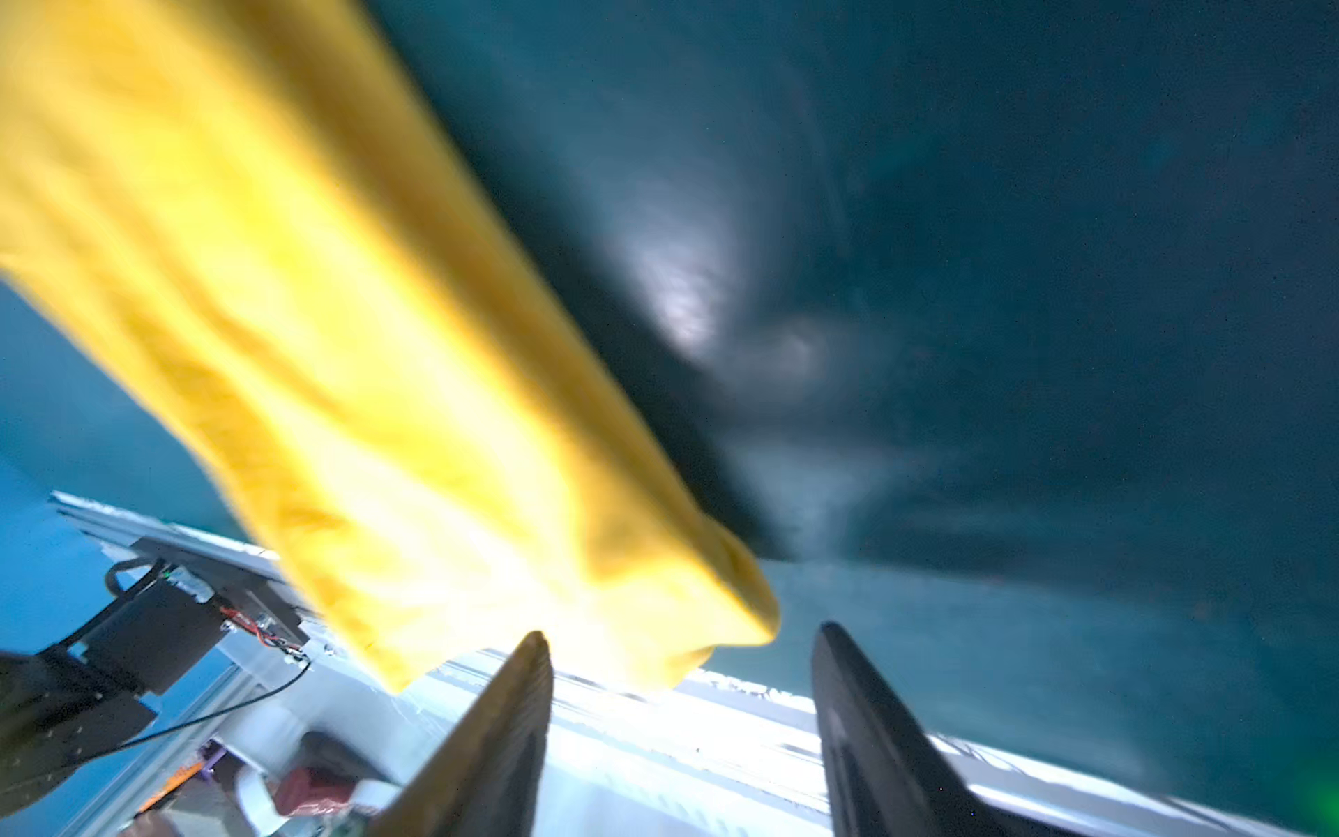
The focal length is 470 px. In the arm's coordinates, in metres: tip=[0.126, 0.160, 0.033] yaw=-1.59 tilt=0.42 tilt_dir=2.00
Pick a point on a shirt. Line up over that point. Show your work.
Shirt: at (326, 326)
Going straight down, the gripper lands at: (680, 616)
Offset right in the image ≈ -0.073 m
Offset up in the image ≈ 0.052 m
Image right, in the arm's axes = (cos(yaw), sin(yaw)) = (cos(-1.59), sin(-1.59)) = (-0.019, -1.000)
Image up, in the arm's axes = (-sin(yaw), cos(yaw)) = (1.000, -0.019)
Move = offset right * image right + offset up * image up = -0.073 * (-0.019, -1.000) + 0.052 * (1.000, -0.019) = (0.053, 0.072) m
Goal = tip + move = (0.126, 0.160) + (0.053, 0.072) = (0.179, 0.232) m
Length of the move = sqrt(0.053^2 + 0.072^2) = 0.089 m
Already lined up (within 0.02 m)? 0.089 >= 0.02, so no
